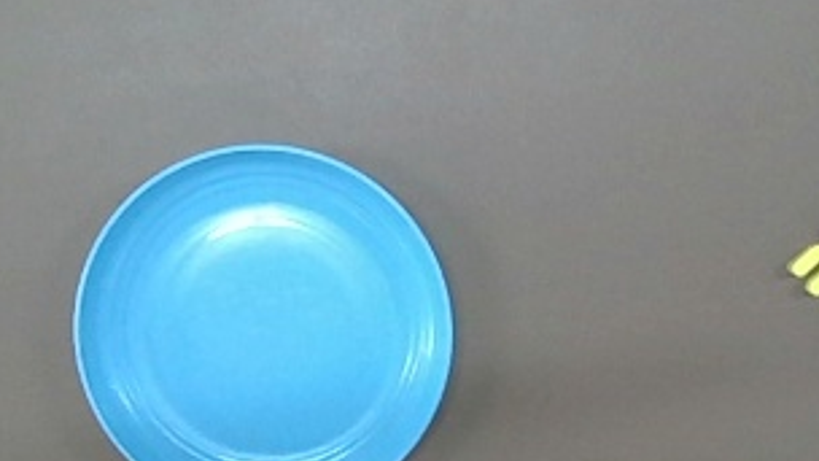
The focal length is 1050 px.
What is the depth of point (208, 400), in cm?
56.5
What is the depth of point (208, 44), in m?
0.548
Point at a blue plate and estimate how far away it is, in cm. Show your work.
Location: (265, 332)
Endpoints: (74, 332), (453, 332)
Size in pixels = 453 - 74 = 379 px
Physical size ~ 19.8 cm
Distance from the camera = focal length * physical size / size in pixels = 1050 * 19.8 / 379 = 54.9 cm
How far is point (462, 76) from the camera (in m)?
0.552
